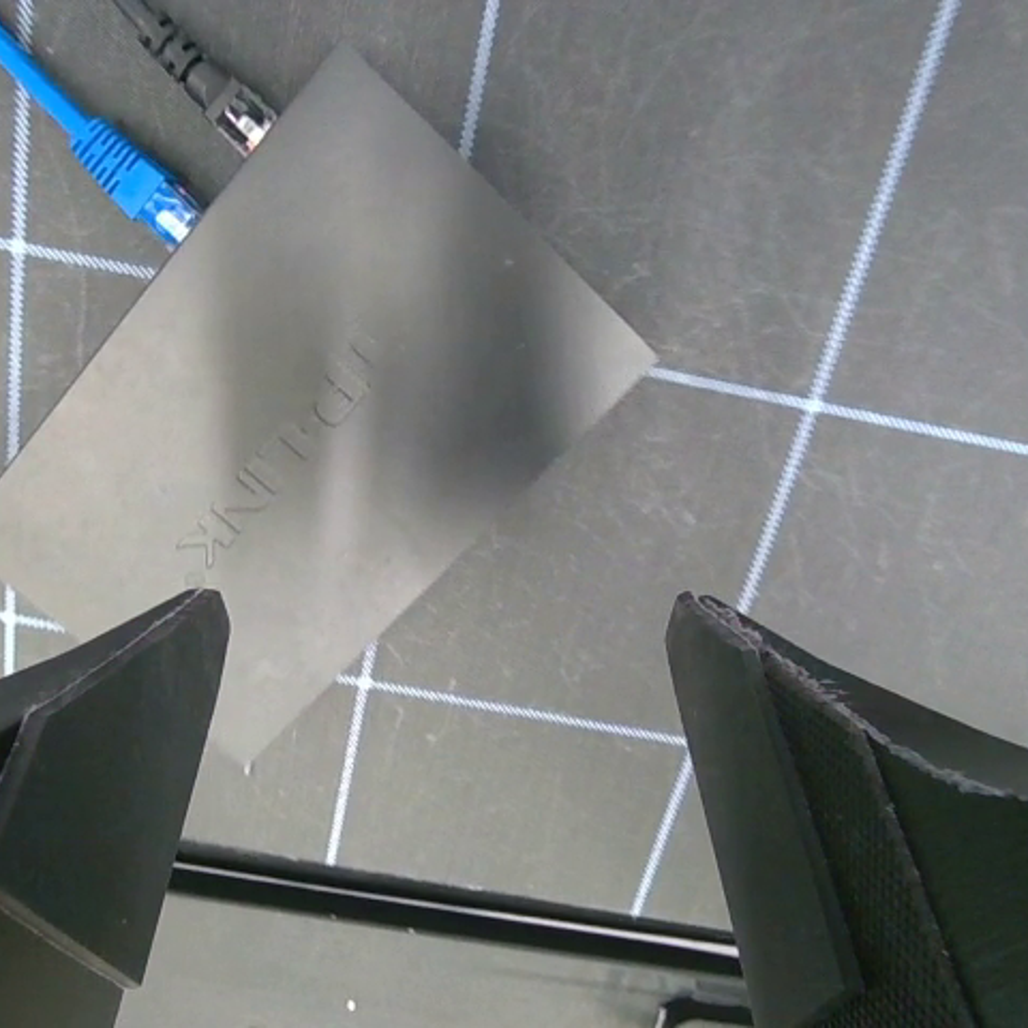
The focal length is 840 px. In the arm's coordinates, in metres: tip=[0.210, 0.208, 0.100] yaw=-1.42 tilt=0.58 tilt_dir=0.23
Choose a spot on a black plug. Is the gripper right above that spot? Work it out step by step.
Black plug: pixel (225, 112)
Going straight down, the gripper lands at: (459, 513)
Error right in the image ≈ -0.055 m
Error up in the image ≈ 0.092 m
Image right, in the arm's axes = (cos(yaw), sin(yaw)) = (cos(-1.42), sin(-1.42)) = (0.150, -0.989)
Image up, in the arm's axes = (-sin(yaw), cos(yaw)) = (0.989, 0.150)
Move = error right × image right + error up × image up = -0.055 × (0.150, -0.989) + 0.092 × (0.989, 0.150) = (0.083, 0.068) m
Goal = tip + move = (0.210, 0.208) + (0.083, 0.068) = (0.293, 0.276) m
Length of the move = √(0.083² + 0.068²) = 0.107 m
Lined up (within 0.02 m)? 0.107 ≥ 0.02, so no
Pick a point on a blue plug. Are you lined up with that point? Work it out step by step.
Blue plug: pixel (153, 198)
Going straight down, the gripper lands at: (459, 513)
Error right in the image ≈ -0.073 m
Error up in the image ≈ 0.074 m
Image right, in the arm's axes = (cos(yaw), sin(yaw)) = (cos(-1.42), sin(-1.42)) = (0.150, -0.989)
Image up, in the arm's axes = (-sin(yaw), cos(yaw)) = (0.989, 0.150)
Move = error right × image right + error up × image up = -0.073 × (0.150, -0.989) + 0.074 × (0.989, 0.150) = (0.062, 0.083) m
Goal = tip + move = (0.210, 0.208) + (0.062, 0.083) = (0.272, 0.291) m
Length of the move = √(0.062² + 0.083²) = 0.104 m
Lined up (within 0.02 m)? 0.104 ≥ 0.02, so no
